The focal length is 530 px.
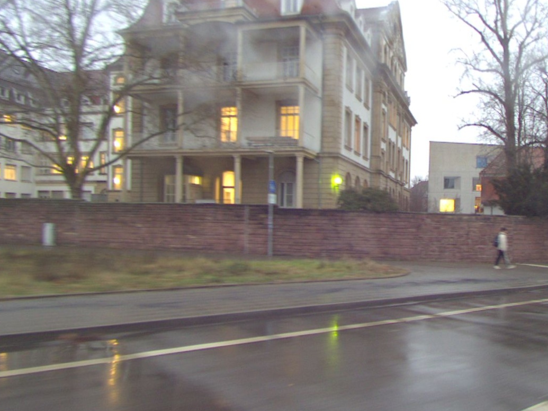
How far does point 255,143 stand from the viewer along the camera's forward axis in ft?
127

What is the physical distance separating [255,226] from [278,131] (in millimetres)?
14800

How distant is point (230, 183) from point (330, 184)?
9.66m

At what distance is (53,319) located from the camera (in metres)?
8.52

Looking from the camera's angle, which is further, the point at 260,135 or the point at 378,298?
the point at 260,135

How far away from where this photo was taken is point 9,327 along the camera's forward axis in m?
7.91

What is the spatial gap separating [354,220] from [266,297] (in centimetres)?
1374

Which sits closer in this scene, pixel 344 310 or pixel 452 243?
pixel 344 310

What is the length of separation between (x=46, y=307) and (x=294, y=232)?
1558 cm

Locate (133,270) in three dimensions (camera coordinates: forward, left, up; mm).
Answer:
(13686, 3480, -1573)

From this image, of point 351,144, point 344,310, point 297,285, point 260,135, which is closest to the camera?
point 344,310

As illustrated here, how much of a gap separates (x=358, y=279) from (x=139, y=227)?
14938 millimetres

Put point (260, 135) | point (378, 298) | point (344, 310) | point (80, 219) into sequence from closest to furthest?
point (344, 310) < point (378, 298) < point (80, 219) < point (260, 135)

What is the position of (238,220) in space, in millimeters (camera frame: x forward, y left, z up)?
(24843, 1577, -656)

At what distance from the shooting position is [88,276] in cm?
1285

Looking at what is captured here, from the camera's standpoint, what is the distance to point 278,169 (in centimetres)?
3795

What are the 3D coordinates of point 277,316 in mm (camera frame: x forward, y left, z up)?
(9757, -78, -1996)

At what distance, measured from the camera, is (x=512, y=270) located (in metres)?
19.3

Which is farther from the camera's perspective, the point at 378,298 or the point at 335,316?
the point at 378,298

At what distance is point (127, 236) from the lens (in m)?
26.8

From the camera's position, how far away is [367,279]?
48.1 feet

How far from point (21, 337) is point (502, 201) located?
22.9 meters

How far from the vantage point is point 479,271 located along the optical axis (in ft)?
60.0
